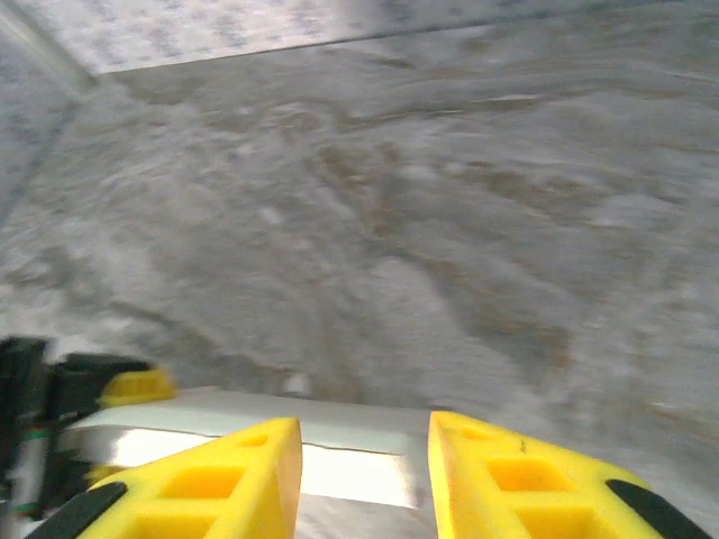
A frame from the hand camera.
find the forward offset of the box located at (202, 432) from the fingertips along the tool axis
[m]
0.09 meters
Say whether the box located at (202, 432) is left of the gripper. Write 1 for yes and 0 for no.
1
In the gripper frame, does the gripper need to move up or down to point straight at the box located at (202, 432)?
down
